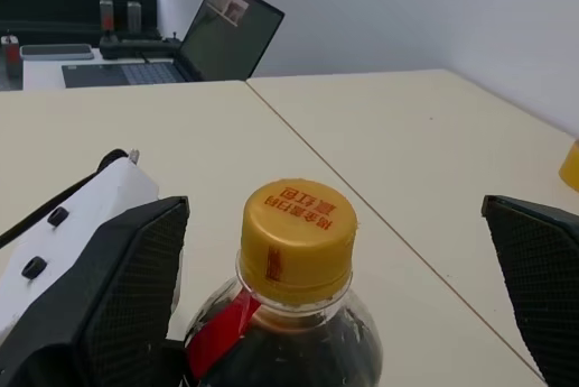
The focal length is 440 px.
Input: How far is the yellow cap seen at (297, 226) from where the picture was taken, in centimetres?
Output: 9.9 cm.
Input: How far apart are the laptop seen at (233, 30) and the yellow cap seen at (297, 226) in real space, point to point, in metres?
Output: About 0.873 m apart.
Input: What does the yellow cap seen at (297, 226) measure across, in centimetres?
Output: About 2.6 cm across.
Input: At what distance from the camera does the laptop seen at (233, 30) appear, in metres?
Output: That's 0.911 m.
